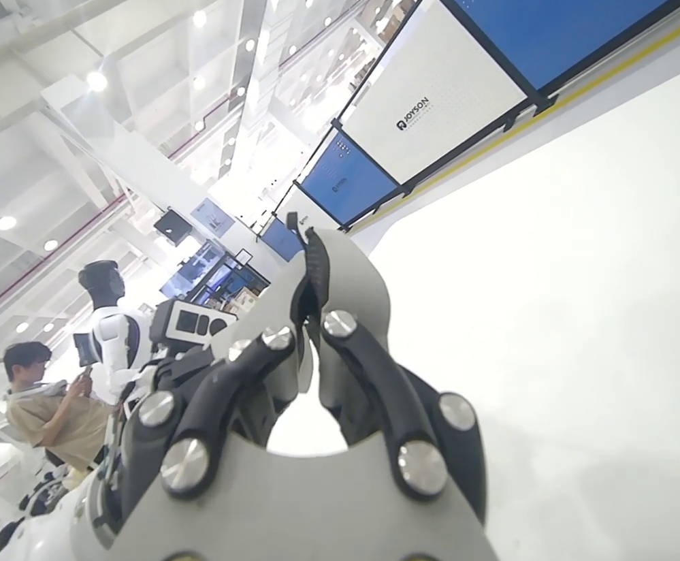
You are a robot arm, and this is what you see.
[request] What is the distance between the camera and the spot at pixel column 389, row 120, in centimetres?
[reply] about 270.7 centimetres
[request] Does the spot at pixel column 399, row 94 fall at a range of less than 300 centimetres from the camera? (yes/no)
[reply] yes
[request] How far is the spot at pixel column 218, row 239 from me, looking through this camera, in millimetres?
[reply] about 5473 millimetres
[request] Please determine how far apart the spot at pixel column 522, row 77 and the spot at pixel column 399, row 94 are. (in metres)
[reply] about 0.861 metres
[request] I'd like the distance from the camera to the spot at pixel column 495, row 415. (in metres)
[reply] about 0.231 metres
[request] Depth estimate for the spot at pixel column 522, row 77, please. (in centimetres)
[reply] about 200.6 centimetres
